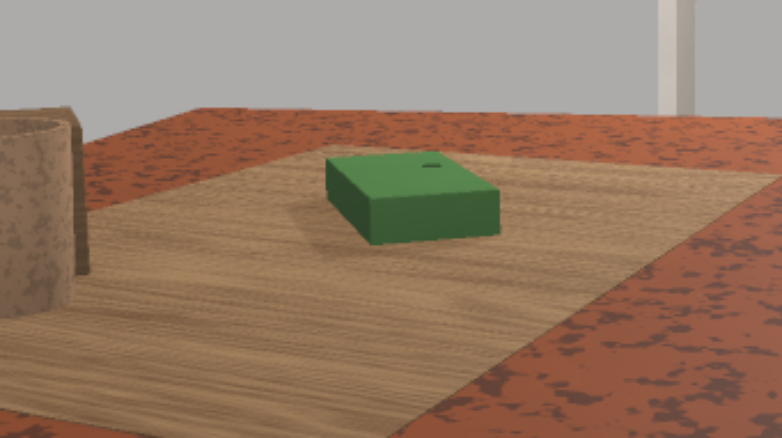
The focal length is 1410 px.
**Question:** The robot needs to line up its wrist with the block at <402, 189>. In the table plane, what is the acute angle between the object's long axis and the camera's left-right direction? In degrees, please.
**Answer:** 78 degrees

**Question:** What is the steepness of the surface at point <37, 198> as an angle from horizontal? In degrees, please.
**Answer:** 88 degrees

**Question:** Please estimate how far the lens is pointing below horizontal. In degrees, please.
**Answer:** 12 degrees

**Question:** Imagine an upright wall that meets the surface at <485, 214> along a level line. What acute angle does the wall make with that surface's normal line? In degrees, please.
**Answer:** 90 degrees

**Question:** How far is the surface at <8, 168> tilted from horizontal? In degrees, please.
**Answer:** 89 degrees

